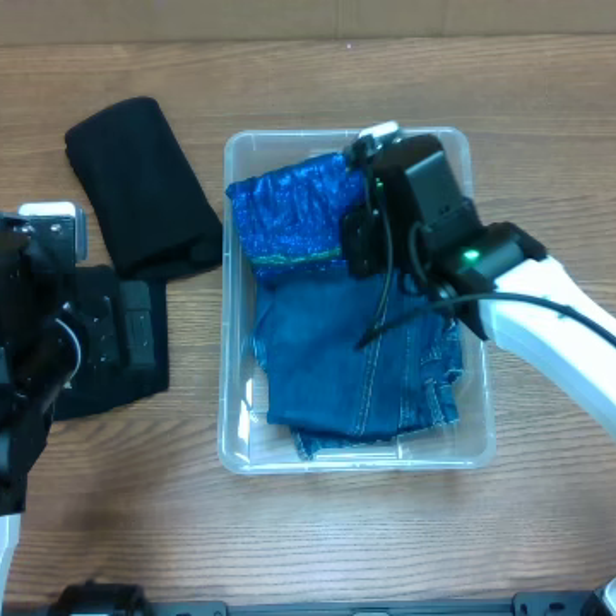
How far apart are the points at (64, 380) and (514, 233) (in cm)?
34.5
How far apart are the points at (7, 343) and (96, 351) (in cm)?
13.1
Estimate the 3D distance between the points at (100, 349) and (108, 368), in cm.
1.6
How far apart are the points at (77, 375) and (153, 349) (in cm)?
5.8
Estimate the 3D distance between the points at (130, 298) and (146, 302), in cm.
1.2
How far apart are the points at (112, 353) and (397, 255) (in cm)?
26.4
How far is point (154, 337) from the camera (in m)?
0.601
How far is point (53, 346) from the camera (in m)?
0.524
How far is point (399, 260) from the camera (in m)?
0.700
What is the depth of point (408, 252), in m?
0.676
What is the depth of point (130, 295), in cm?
59.1
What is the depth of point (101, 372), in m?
0.585
